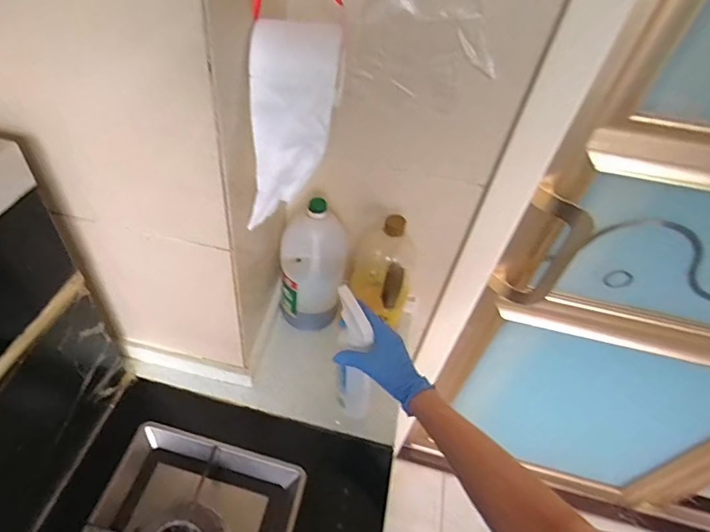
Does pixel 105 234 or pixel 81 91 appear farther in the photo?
pixel 105 234

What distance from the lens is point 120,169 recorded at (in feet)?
1.637

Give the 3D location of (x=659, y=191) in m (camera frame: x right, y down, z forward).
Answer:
(0.503, -0.125, 0.780)

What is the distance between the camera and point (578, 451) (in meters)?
1.502

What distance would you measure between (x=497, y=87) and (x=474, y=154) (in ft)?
0.352

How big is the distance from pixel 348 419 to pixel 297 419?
89 mm

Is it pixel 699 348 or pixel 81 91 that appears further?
pixel 699 348

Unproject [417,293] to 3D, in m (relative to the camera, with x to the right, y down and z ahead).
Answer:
(0.131, 0.060, 0.953)

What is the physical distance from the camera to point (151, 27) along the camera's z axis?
37.9 cm

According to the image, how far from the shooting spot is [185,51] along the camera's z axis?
38.3 centimetres

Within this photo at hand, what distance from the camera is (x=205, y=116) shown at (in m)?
0.422

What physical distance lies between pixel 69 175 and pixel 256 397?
0.471 m

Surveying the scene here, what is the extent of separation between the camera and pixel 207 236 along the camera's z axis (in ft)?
1.787

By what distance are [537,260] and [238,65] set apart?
2.299ft

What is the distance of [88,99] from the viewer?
0.448 metres

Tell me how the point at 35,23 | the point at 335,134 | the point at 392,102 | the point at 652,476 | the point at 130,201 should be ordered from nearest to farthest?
the point at 35,23 → the point at 130,201 → the point at 392,102 → the point at 335,134 → the point at 652,476

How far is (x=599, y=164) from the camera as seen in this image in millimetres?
752

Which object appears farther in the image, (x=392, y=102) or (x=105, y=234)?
(x=392, y=102)

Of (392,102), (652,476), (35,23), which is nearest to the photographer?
(35,23)

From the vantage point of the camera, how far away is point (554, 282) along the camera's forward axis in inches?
38.39

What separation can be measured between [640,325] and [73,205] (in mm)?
1090

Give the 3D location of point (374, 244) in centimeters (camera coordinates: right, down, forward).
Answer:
(3.4, -4.2, 83.6)

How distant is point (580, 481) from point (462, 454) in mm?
1342
